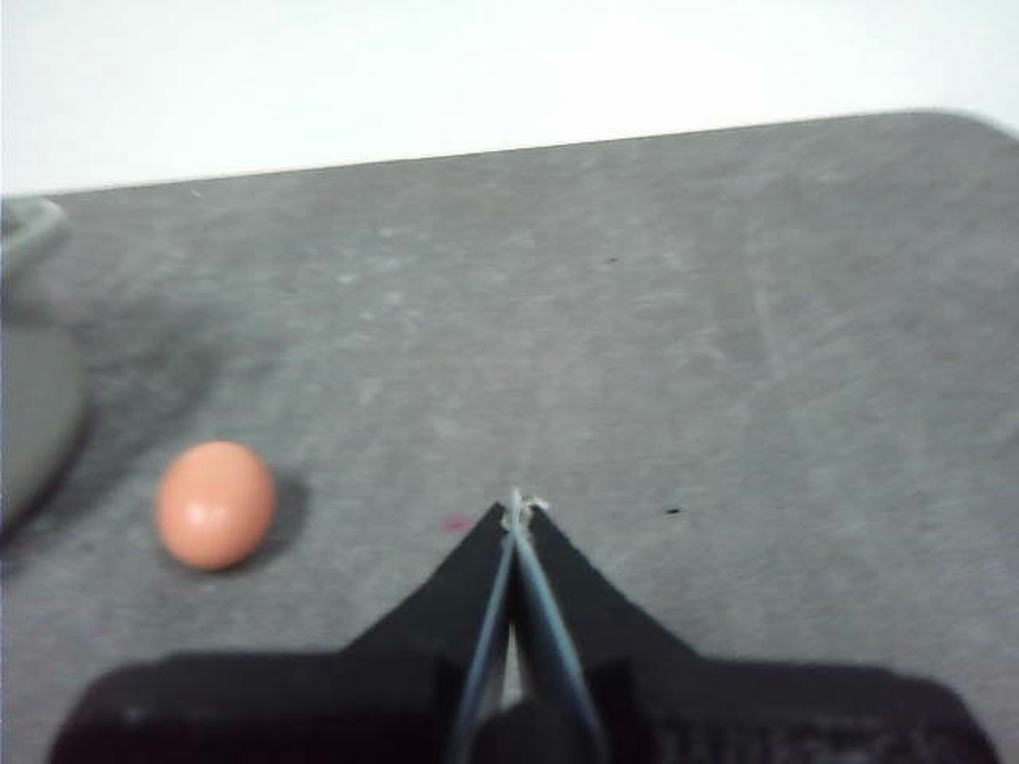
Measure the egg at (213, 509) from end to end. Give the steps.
Actual span ≈ 5.1 cm
Edges: (197, 566), (233, 442)
Span in pixels = √((233 − 197)² + (566 − 442)²) = 129 px
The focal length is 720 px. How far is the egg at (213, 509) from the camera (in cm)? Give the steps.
Depth = focal length × actual span ÷ span in pixels = 720 × 5.1 ÷ 129 = 28.5 cm
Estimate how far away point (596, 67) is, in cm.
68.2
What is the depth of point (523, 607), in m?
0.107
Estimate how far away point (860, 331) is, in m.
0.386
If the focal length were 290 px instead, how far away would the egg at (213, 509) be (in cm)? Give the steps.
Depth = focal length × actual span ÷ span in pixels = 290 × 5.1 ÷ 129 = 11.5 cm
